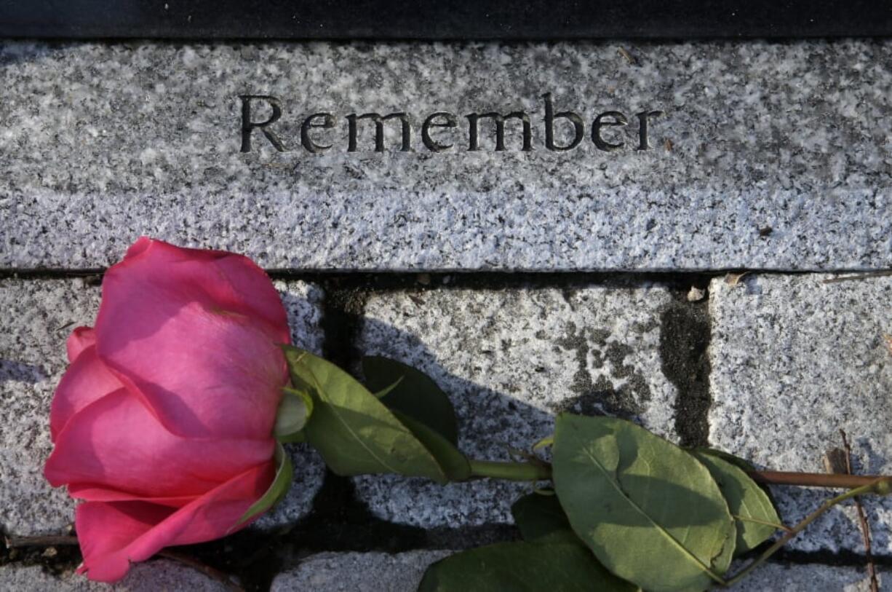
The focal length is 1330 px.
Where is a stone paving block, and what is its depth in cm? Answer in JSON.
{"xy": [516, 377], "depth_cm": 44.2}
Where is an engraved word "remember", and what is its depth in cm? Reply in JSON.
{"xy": [442, 129], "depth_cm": 44.6}
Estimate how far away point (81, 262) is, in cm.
44.4
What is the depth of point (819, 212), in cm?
43.8
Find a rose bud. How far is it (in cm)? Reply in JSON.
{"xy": [170, 403], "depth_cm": 35.1}
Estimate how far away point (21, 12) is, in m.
0.450
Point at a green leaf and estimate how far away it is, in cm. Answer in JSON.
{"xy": [356, 424], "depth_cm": 36.9}
